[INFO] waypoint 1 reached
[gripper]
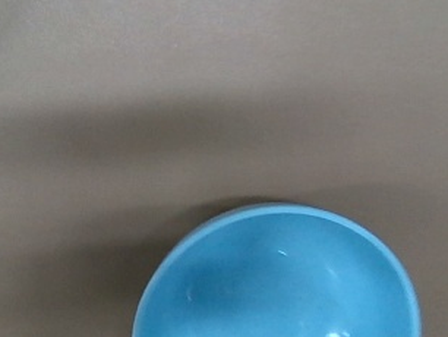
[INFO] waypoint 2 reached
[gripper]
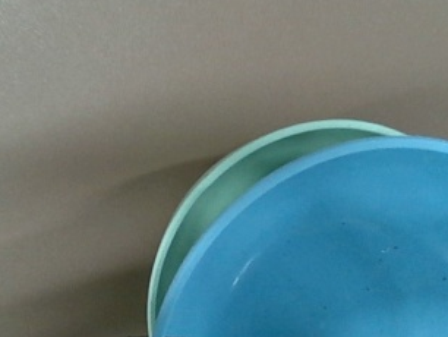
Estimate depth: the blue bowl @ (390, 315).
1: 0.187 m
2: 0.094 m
1: 0.187 m
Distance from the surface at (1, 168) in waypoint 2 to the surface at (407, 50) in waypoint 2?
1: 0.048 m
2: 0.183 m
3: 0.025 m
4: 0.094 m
2: 0.183 m
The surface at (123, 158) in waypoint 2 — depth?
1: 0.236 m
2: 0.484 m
1: 0.236 m
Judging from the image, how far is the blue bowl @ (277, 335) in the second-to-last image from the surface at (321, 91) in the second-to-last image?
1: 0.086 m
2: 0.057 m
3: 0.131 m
3: 0.131 m
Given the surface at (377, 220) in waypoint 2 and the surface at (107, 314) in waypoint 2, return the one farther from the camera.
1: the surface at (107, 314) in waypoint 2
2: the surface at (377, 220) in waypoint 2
1: the surface at (107, 314) in waypoint 2
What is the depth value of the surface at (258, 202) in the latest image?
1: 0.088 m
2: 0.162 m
2: 0.162 m
